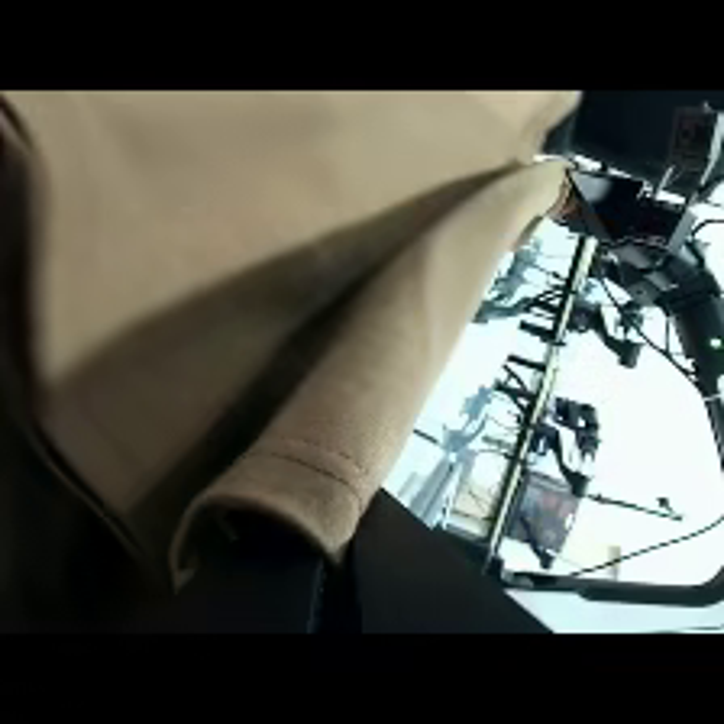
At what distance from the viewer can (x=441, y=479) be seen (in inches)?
37.38

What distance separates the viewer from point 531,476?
10.545 ft

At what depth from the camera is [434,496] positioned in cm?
91.0
